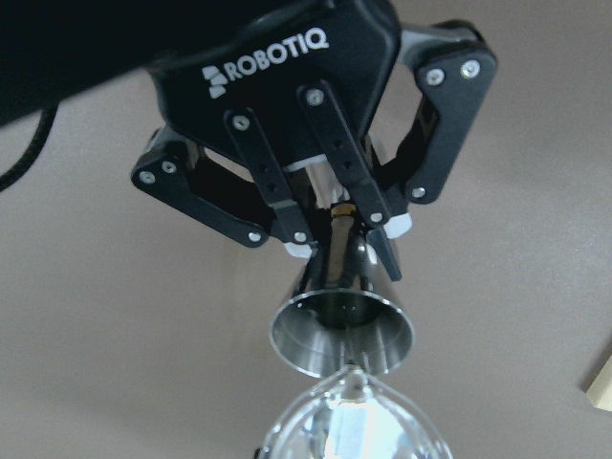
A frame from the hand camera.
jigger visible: Yes
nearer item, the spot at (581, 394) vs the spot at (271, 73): The spot at (271, 73)
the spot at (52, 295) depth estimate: 15.7 inches
